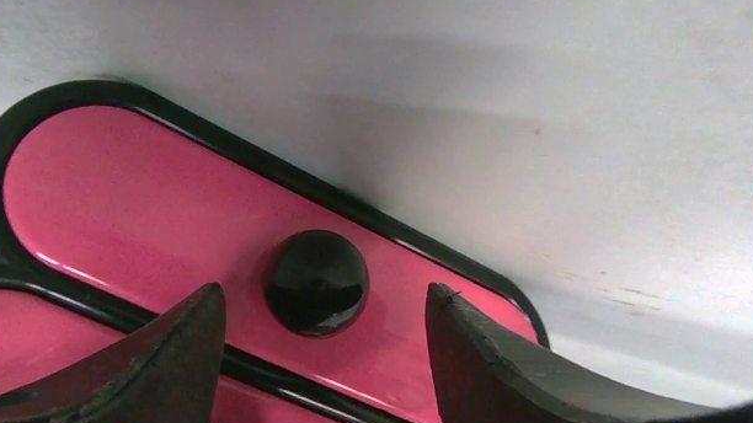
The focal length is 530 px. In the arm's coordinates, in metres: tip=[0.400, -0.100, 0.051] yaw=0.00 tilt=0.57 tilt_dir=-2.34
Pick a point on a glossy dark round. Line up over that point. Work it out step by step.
Glossy dark round: pixel (318, 279)
Spot straight below the gripper: (324, 288)
Gap right in the picture ≈ -0.003 m
Gap up in the picture ≈ 0.001 m
Picture right, in the arm's axes = (cos(yaw), sin(yaw)) = (cos(0.00), sin(0.00)) = (1.000, 0.000)
Picture up, in the arm's axes = (-sin(yaw), cos(yaw)) = (0.000, 1.000)
Move = gap right × picture right + gap up × picture up = -0.003 × (1.000, 0.000) + 0.001 × (0.000, 1.000) = (-0.003, 0.001) m
Target = tip + move = (0.400, -0.100) + (-0.003, 0.001) = (0.397, -0.099) m
Length of the move = √((-0.003)² + 0.001²) = 0.003 m
Lined up to begin with (within 0.02 m)? 0.003 < 0.02, so yes
